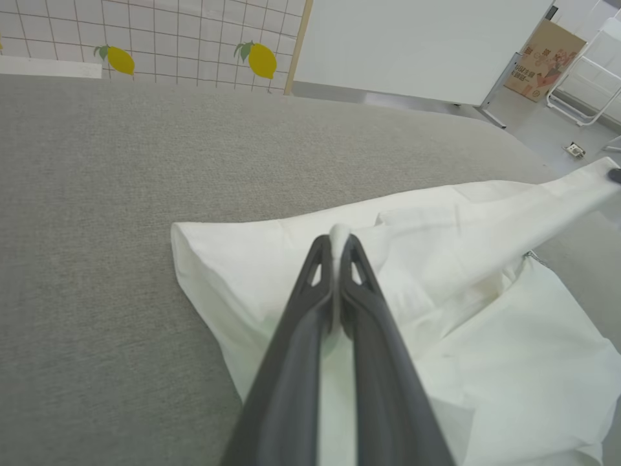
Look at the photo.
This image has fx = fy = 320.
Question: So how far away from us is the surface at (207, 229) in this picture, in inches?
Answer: 8.1

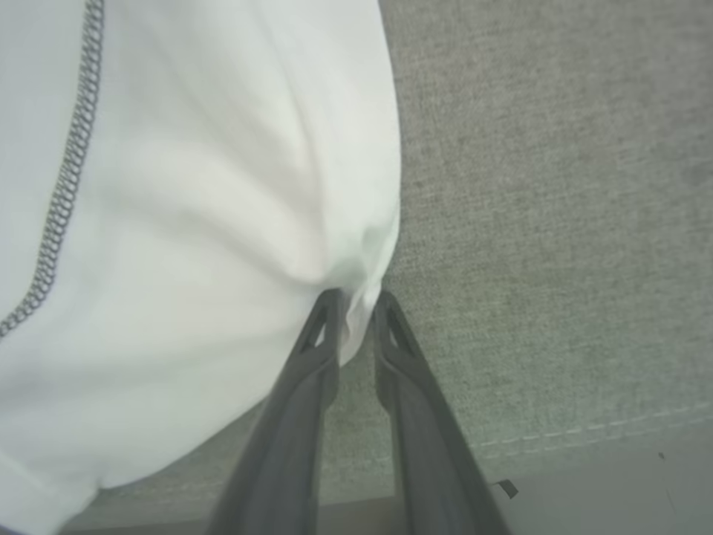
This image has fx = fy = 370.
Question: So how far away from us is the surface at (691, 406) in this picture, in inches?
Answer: 3.8

